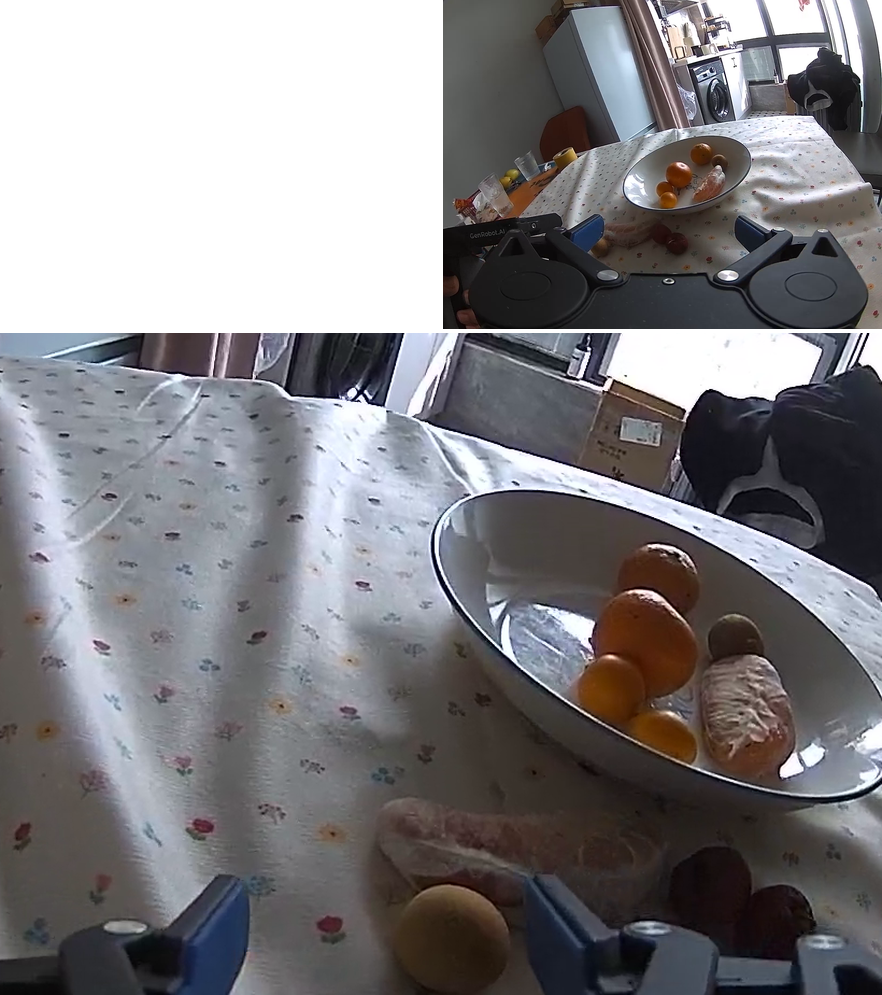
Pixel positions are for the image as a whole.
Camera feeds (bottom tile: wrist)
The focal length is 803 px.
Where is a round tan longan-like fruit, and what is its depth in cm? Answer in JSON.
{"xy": [451, 937], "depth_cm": 18.0}
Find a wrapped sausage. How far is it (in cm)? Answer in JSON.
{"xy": [508, 856], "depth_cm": 20.6}
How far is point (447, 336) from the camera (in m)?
2.456
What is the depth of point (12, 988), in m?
0.086
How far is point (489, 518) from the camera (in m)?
0.338
